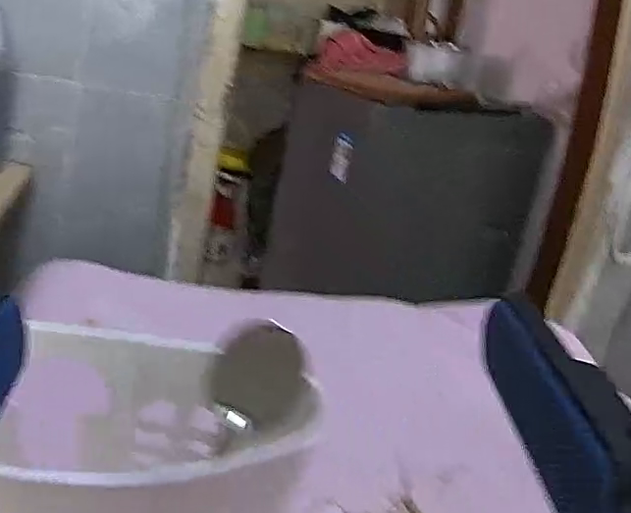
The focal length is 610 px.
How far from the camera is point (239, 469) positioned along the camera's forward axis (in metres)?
0.172

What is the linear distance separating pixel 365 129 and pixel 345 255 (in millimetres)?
275

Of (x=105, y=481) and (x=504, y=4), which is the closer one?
(x=105, y=481)

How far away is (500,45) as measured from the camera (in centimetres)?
159.7

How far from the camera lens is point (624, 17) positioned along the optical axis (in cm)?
90.5

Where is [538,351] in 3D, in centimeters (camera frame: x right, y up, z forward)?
(3.8, -1.7, 9.8)

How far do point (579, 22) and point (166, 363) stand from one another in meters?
1.343

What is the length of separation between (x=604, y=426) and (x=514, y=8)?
1.676m

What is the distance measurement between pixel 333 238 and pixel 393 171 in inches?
7.98

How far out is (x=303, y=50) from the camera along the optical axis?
1.922 m

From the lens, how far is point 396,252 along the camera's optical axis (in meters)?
1.332

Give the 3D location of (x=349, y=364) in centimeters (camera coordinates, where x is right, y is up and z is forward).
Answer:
(2.7, -8.2, 45.3)

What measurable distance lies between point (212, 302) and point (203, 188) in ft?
1.141

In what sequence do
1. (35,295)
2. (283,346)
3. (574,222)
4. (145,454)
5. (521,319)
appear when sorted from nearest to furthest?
(521,319) → (283,346) → (145,454) → (35,295) → (574,222)

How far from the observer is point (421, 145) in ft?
4.072

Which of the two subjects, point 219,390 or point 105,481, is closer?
point 105,481

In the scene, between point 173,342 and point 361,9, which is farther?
point 361,9

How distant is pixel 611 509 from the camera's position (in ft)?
0.236

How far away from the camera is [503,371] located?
10.9cm

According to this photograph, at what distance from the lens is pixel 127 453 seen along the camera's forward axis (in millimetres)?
230

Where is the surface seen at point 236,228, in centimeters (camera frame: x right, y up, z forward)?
(-23.8, 8.4, 180.6)

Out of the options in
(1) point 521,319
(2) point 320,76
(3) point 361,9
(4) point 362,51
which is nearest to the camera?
(1) point 521,319

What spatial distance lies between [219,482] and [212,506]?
0.040ft
